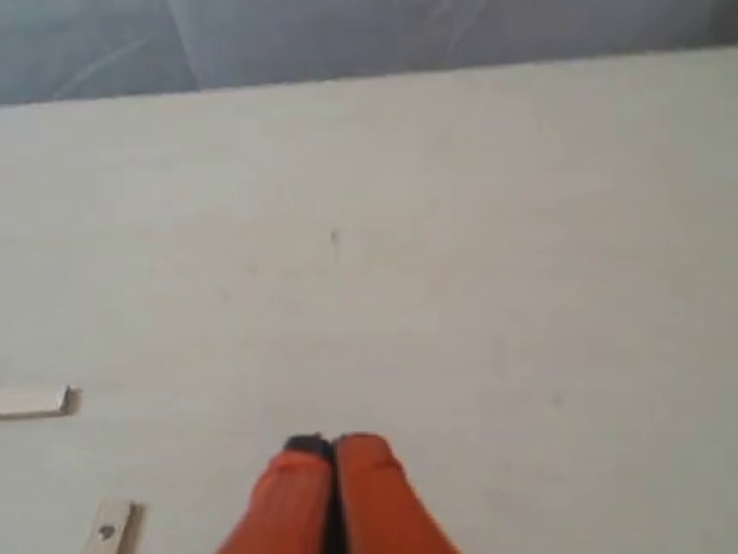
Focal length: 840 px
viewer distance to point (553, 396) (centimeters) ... 45.6
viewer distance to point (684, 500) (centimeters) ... 40.8
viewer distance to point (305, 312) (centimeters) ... 51.6
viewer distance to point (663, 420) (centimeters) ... 43.9
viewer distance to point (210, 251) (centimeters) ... 56.4
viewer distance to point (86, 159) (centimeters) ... 65.0
